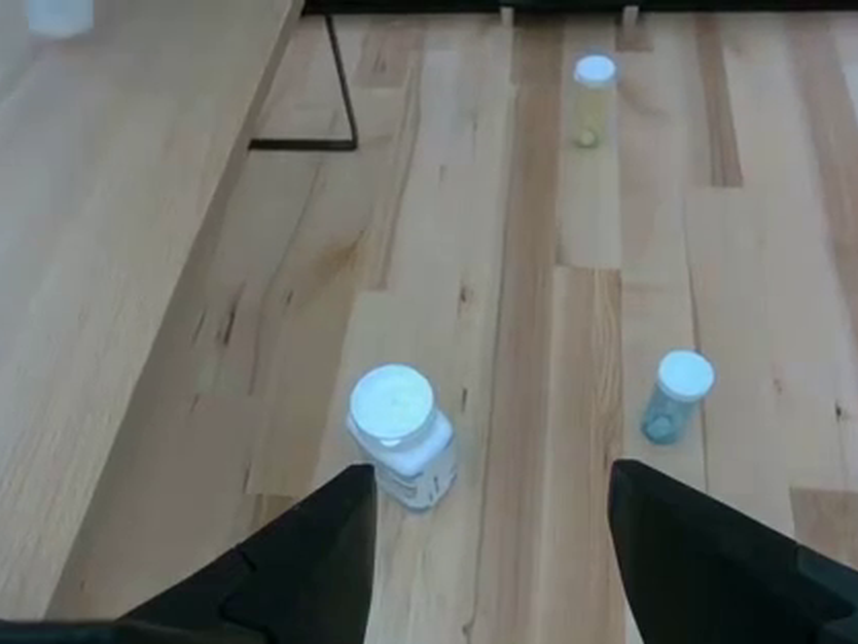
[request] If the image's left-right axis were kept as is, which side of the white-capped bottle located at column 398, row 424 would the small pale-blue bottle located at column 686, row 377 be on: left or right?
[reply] right
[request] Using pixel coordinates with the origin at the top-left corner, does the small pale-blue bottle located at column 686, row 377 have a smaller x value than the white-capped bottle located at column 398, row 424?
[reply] no
